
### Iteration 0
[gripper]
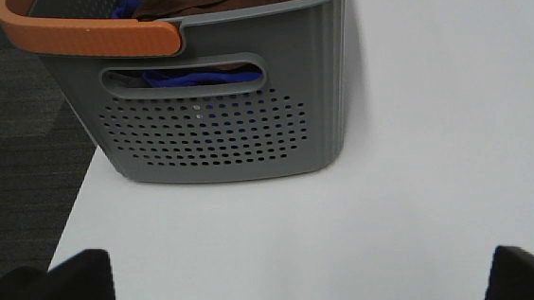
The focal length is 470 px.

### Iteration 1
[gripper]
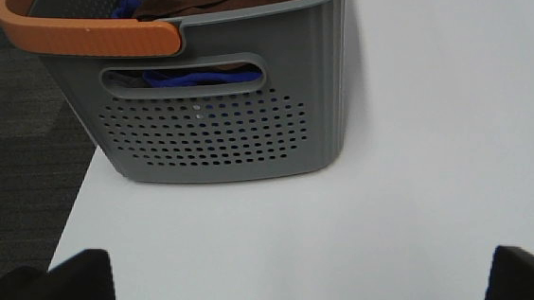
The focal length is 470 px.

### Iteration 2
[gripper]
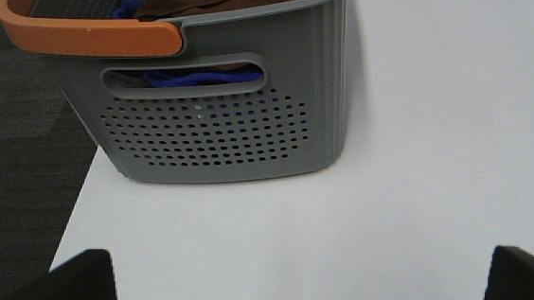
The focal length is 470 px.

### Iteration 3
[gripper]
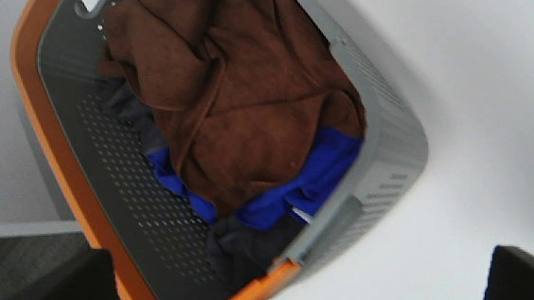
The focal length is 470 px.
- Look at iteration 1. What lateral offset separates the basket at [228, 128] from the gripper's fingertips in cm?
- Left by 5.6 centimetres
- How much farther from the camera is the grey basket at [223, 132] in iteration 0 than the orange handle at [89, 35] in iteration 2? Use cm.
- 8.5 centimetres
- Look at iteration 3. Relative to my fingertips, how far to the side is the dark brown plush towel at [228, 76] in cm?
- Left by 7.0 centimetres
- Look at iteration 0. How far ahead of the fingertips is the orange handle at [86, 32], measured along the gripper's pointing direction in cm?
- 21.3 centimetres
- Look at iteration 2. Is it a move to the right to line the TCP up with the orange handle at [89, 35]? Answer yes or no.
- No
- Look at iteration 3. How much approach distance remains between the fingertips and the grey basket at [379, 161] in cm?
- 18.1 centimetres
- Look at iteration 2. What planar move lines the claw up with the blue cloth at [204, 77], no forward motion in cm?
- Left by 7.0 centimetres; up by 0.4 centimetres
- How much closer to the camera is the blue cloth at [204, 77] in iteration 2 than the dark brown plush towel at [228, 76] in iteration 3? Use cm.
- 13.5 centimetres
